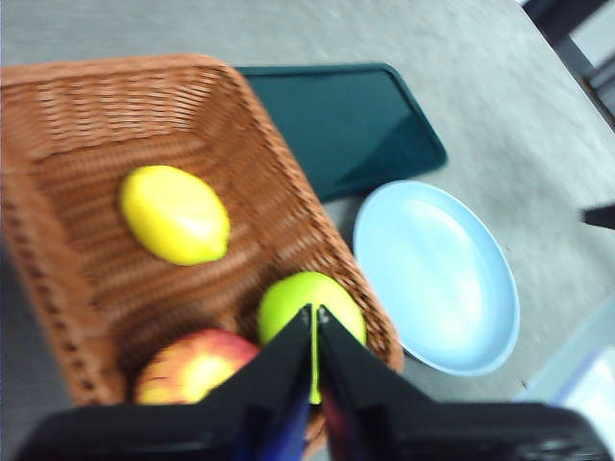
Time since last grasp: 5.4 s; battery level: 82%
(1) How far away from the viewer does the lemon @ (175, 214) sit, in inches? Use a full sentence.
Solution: Along the camera's viewing axis, the lemon @ (175, 214) is 11.0 inches out.
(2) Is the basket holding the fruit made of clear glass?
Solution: No, it's brown and woven.
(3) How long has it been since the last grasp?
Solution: 5.4 s
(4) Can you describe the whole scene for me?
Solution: A brown woven basket with a few pieces of fruit in it sits on a grey surface. A dark rectangular tray and a shallow oval dish lie beside it. Dark, blurry gripper parts show at the bottom of the view.
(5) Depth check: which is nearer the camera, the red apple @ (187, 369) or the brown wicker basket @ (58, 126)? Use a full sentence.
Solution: In the depth comparison of the red apple @ (187, 369) and the brown wicker basket @ (58, 126), the closer one is the red apple.
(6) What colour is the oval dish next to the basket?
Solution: The oval dish is pale blue.
